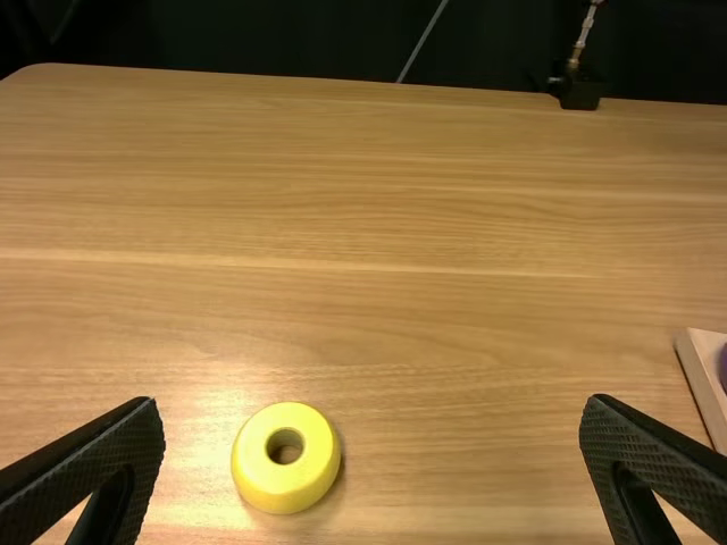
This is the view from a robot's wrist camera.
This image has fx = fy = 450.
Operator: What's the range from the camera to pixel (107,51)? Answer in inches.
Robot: The camera is 23.0 in from pixel (107,51).
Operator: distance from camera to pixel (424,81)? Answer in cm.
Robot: Its depth is about 60.1 cm.
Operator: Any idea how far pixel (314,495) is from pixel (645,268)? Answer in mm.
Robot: I'd say 289 mm.
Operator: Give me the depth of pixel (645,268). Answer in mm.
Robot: The camera is 330 mm from pixel (645,268).
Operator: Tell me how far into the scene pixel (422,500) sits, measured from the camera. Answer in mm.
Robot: Roughly 199 mm.
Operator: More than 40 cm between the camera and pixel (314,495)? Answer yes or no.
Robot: no
